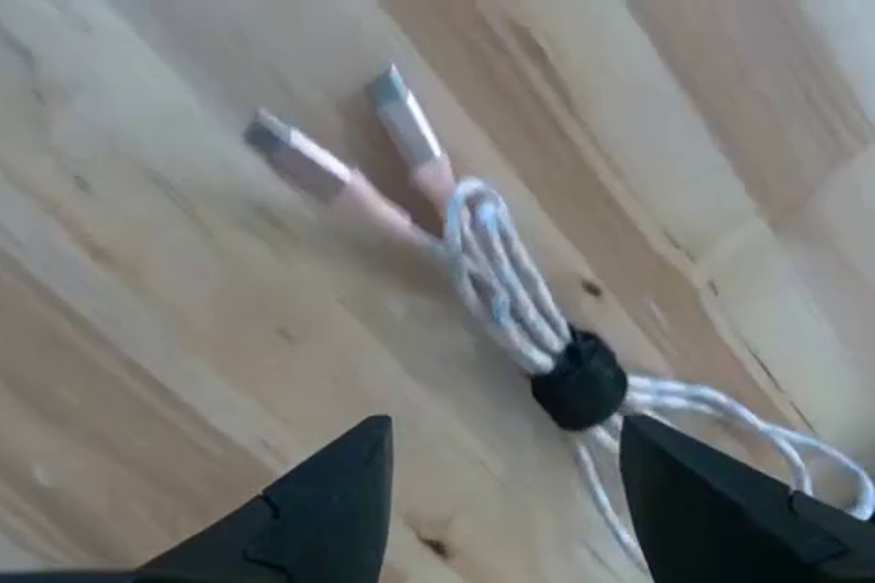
From the end effector fingertips to the dark strap it is 46 millimeters.
